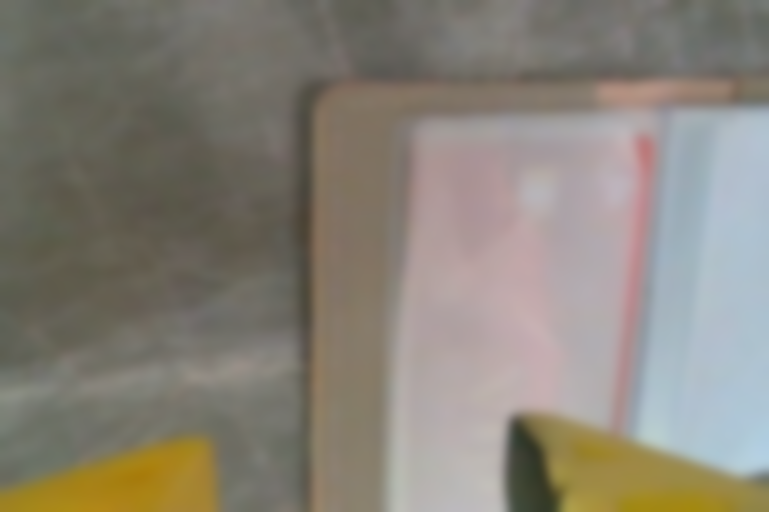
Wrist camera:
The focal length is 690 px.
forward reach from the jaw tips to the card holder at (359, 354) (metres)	0.04
